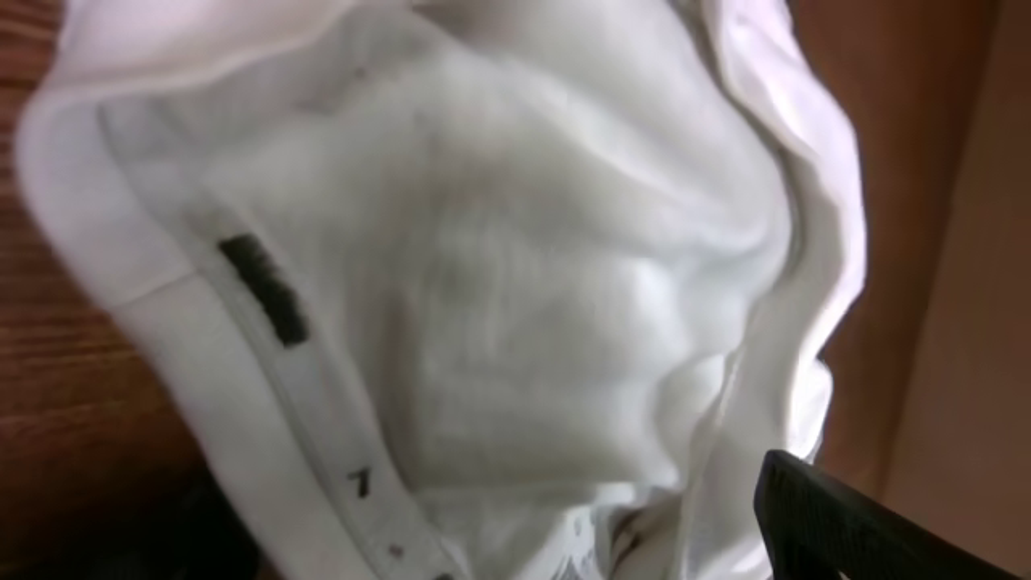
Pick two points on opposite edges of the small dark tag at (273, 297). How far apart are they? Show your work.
Real size ≈ 2.0 cm
Edge pixels: (234, 238), (302, 341)
Apparent size = √((302 - 234)² + (341 - 238)²) = 123 px
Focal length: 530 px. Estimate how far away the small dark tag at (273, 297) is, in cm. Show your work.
Distance = focal length · real size / apparent size = 530 · 2.0 / 123 = 8.6 cm
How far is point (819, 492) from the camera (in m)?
0.076
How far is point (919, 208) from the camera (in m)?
0.492
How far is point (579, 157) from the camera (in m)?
0.116
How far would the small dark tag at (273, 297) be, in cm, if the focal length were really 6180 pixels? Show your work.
Distance = focal length · real size / apparent size = 6180 · 2.0 / 123 = 100.5 cm
